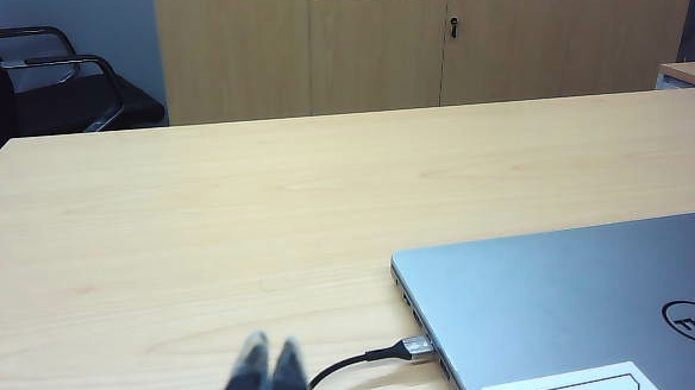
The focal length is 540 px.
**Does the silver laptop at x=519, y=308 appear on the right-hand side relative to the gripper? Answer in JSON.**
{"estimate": true}

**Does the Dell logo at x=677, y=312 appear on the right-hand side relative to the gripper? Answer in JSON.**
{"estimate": true}

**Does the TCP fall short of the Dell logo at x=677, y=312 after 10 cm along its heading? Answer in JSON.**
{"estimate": true}

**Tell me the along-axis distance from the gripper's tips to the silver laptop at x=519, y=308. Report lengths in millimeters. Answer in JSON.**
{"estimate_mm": 187}

